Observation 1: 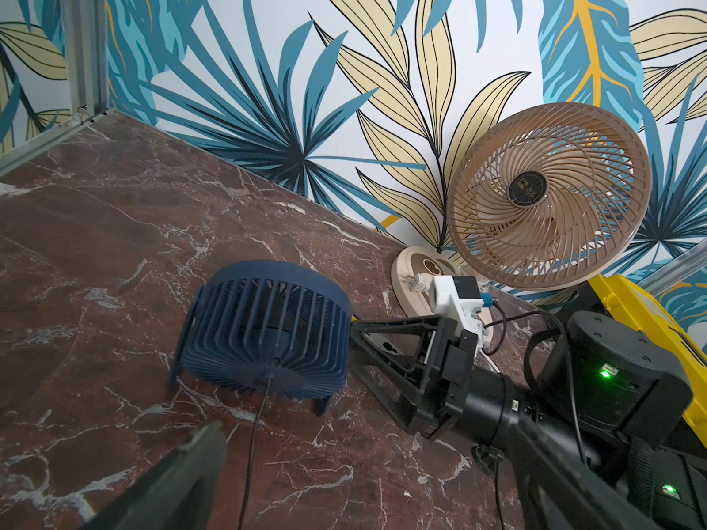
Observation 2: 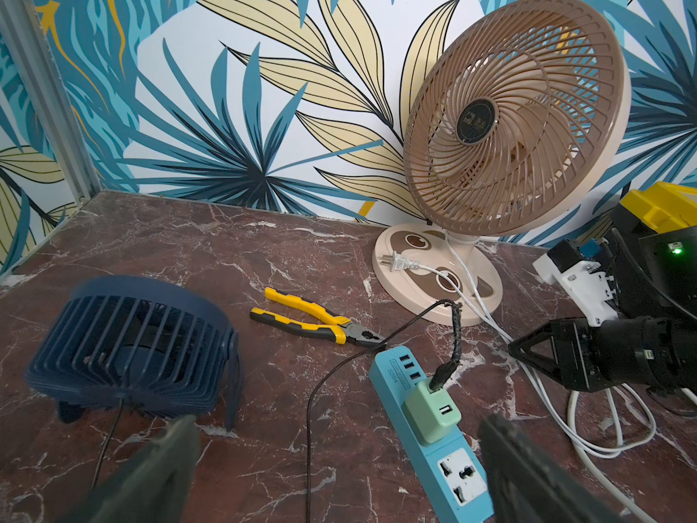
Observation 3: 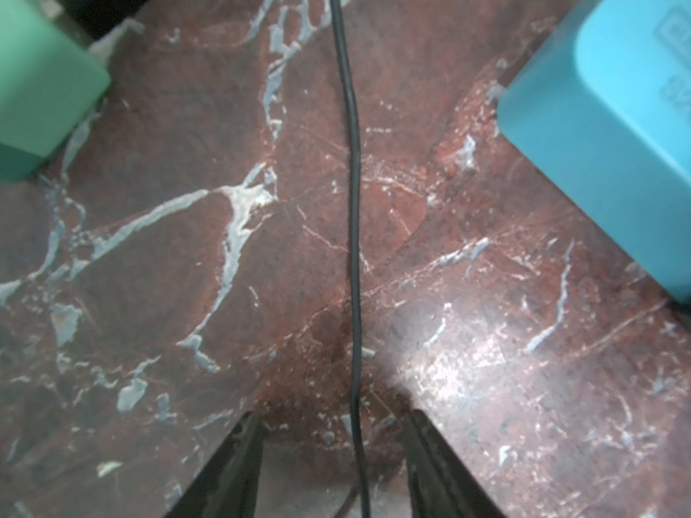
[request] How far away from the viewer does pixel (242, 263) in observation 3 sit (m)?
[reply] Pixel (242, 263) in observation 3 sits about 0.095 m away.
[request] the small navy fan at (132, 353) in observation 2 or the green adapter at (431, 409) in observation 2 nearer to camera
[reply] The small navy fan is in front.
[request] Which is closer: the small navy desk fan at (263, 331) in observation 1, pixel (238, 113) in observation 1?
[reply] Looks like the small navy desk fan at (263, 331) in observation 1.
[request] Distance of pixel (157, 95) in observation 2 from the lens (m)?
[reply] Its depth is about 0.449 m.
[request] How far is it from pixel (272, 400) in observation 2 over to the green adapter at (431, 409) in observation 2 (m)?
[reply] It's about 0.162 m.
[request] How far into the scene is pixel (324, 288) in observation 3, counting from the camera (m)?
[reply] Looks like 0.096 m.
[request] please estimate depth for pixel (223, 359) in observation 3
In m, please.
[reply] Depth: 0.095 m.
